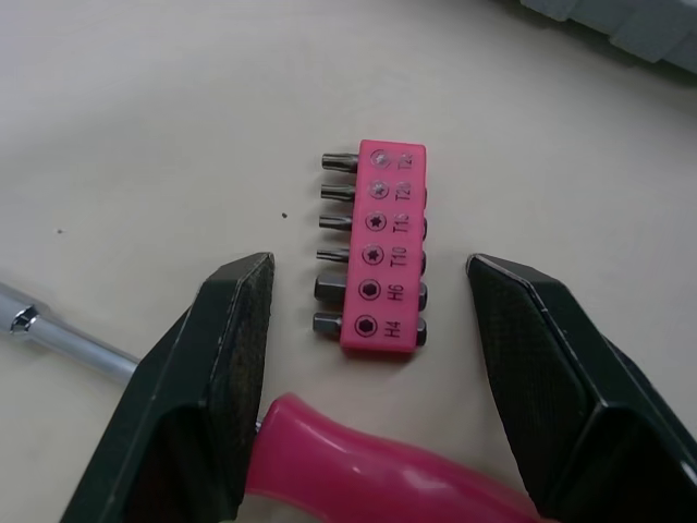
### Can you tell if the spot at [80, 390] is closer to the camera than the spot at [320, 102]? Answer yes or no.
yes

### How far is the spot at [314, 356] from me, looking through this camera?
93 millimeters

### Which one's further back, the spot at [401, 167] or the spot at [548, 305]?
the spot at [401, 167]

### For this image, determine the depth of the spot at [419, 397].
90 millimeters

